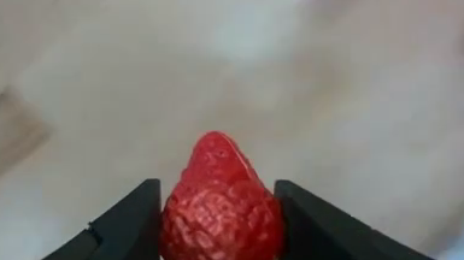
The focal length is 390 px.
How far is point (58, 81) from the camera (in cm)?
13.9
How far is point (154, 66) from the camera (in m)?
0.141
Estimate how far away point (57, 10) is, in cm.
13.3
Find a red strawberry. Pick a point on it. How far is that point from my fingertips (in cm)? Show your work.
Where the fingertips would meet: pixel (216, 197), depth ≈ 11.0 cm
Red strawberry: pixel (221, 238), depth ≈ 8.7 cm
Forward = object depth − fingertip depth = 8.7 − 11.0 = -2.3 cm
Right of the fingertips ≈ -0.1 cm
Down from the fingertips ≈ 0.5 cm
Total distance = √(forward² + right² + down²) = √((-2.3)² + (-0.1)² + 0.5²) = 2.4 cm
